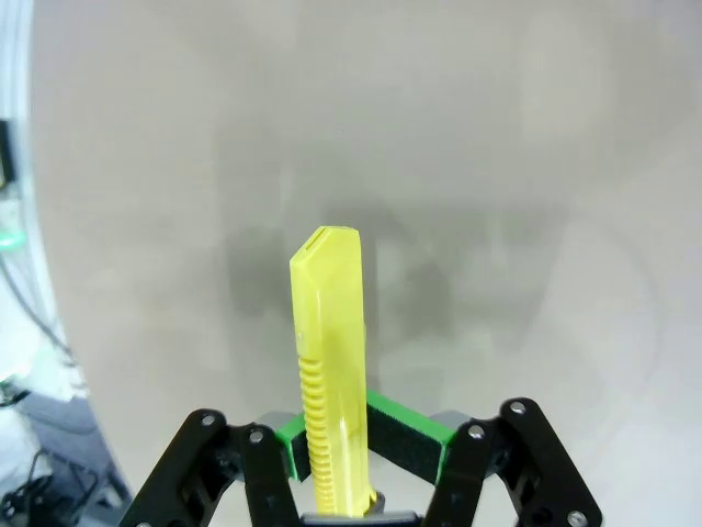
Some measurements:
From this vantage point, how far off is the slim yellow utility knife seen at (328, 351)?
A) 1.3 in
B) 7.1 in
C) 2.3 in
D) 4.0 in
D)
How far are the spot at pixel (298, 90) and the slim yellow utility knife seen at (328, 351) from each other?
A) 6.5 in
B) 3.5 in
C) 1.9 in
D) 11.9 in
B)
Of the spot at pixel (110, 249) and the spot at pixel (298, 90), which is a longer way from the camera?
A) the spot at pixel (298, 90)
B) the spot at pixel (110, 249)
B)
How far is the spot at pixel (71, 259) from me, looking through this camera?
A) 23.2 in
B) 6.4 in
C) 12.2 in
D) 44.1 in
B)
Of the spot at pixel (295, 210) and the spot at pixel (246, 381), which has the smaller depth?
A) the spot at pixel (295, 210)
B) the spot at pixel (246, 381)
A)
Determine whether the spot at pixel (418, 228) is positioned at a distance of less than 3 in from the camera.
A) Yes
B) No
B)
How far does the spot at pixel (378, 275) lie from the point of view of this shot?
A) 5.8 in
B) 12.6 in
A)
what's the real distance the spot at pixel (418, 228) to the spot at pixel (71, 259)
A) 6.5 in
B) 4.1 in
A)
